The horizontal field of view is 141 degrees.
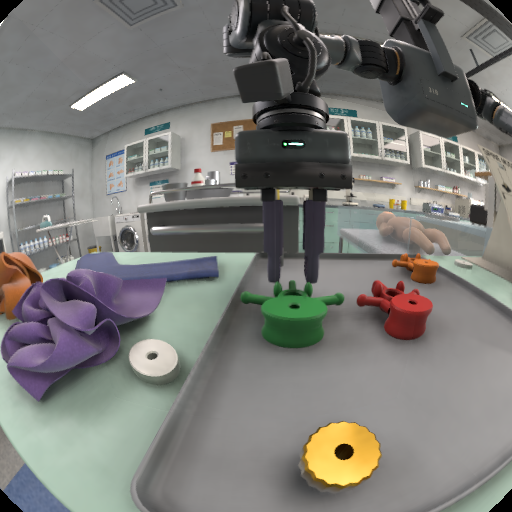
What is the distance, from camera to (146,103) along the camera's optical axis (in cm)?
241.6

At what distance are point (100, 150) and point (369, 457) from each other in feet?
16.87

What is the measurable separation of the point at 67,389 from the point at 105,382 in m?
0.03

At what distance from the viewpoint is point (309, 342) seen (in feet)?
0.44

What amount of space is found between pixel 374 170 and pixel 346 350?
340.9 cm

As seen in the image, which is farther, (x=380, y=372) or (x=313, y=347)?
(x=313, y=347)

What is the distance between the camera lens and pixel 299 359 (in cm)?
12.3

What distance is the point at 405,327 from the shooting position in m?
0.12

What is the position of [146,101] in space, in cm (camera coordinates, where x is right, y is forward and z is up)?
(-174.1, 235.1, 245.7)

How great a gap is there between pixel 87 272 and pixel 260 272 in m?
0.22

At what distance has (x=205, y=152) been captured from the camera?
9.767ft

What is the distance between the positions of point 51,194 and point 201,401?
456.2cm

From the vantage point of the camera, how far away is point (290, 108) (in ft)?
0.43

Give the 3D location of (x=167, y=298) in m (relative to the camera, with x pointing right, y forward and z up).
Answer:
(-0.102, 0.222, -0.049)

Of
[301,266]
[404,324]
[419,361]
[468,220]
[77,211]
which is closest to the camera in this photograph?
[419,361]

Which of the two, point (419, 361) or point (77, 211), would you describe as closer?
point (419, 361)

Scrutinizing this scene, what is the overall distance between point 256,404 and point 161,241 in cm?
58.4

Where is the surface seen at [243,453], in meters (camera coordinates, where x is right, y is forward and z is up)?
(-0.005, 0.062, -0.086)

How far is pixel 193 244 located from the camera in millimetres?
572

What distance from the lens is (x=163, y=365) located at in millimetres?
110

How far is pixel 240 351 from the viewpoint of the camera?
134 millimetres

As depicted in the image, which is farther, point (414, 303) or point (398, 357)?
point (414, 303)

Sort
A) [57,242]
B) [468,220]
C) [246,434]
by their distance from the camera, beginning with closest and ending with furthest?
[246,434] < [468,220] < [57,242]
